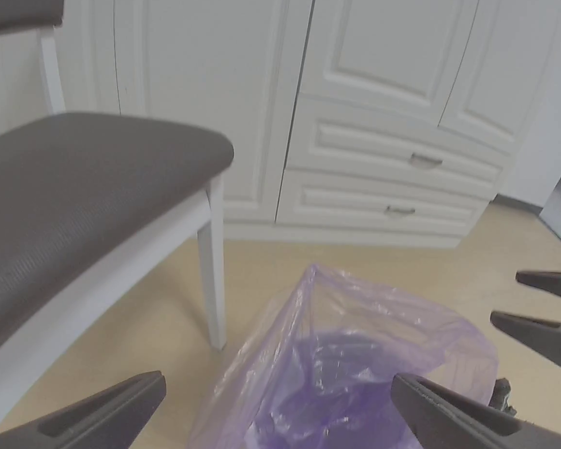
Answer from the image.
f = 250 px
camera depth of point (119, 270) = 17.1 centimetres
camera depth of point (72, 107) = 46.1 centimetres
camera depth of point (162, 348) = 46.2 centimetres
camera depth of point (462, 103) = 57.0 centimetres
